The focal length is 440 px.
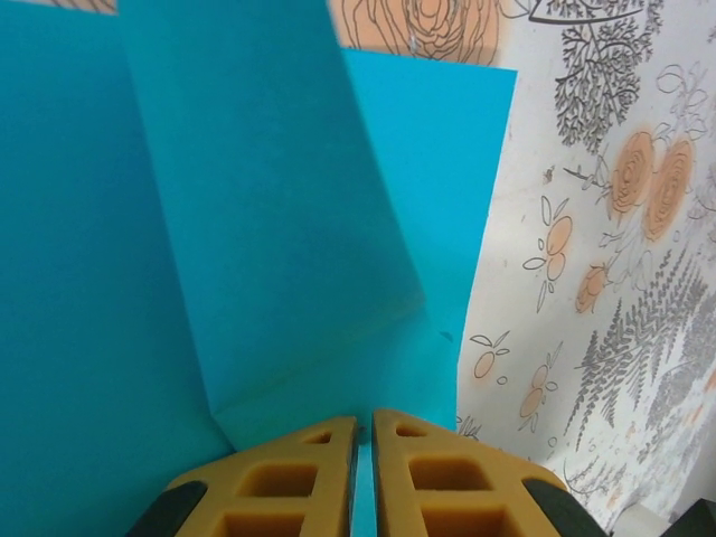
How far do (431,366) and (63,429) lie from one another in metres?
0.069

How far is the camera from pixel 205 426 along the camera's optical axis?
74 mm

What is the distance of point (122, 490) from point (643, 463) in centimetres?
37.0

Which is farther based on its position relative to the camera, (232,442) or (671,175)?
(671,175)

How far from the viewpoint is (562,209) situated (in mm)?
120

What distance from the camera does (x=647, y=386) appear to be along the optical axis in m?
0.248

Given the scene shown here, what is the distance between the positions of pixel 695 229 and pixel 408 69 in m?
0.207

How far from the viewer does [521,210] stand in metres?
0.108

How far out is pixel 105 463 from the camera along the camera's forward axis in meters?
0.066

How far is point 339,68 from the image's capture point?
0.207 feet

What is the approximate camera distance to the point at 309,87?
0.061 meters

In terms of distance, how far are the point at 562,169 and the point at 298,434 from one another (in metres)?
0.092

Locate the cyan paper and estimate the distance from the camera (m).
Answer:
(258, 201), 0.064 m

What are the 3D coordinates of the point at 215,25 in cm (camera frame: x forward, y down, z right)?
(5.2, -2.9, -1.6)

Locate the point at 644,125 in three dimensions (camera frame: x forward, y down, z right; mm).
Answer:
(137, -45, 91)

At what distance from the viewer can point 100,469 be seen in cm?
6.5

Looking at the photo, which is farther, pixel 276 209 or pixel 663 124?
pixel 663 124
